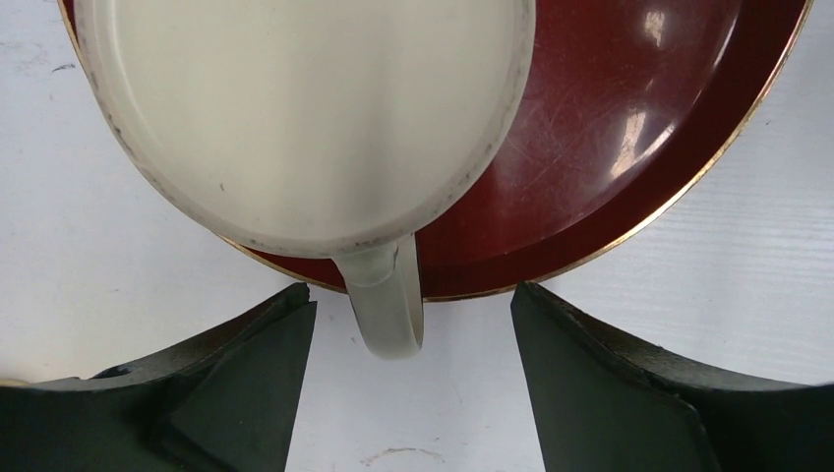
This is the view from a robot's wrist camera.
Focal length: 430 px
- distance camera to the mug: 9.1 cm
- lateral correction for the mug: left
